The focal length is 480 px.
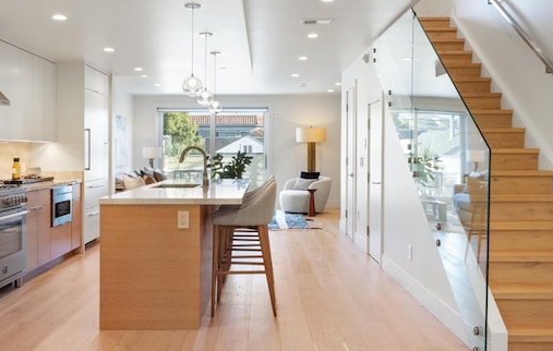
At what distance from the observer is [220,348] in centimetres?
297

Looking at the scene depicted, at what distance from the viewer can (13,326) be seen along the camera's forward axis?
332 cm

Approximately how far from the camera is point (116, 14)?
13.0ft

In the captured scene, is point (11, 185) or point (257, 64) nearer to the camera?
point (11, 185)

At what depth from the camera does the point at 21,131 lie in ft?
16.6

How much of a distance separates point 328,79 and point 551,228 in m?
5.27

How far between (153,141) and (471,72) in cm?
760

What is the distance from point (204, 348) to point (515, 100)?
10.7ft

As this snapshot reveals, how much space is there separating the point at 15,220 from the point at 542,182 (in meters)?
4.39

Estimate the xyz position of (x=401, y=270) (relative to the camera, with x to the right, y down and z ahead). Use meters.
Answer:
(1.16, 0.88, 4.52)

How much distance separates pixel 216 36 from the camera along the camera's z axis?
4772 millimetres

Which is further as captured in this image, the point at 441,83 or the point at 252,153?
the point at 252,153

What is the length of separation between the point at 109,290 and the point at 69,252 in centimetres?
287

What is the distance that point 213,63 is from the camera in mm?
6366

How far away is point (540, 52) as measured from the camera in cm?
368

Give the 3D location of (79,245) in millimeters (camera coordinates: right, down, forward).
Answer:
(-2441, 869, 5852)

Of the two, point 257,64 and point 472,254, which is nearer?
point 472,254

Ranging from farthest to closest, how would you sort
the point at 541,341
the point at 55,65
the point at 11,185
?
the point at 55,65, the point at 11,185, the point at 541,341

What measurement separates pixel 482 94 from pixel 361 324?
2425 mm

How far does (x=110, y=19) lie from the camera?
4084 millimetres

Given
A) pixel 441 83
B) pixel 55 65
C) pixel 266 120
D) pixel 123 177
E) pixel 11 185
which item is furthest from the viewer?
pixel 266 120

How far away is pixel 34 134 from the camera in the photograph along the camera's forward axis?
17.6ft

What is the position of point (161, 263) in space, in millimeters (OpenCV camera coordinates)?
(-777, 593, 3235)
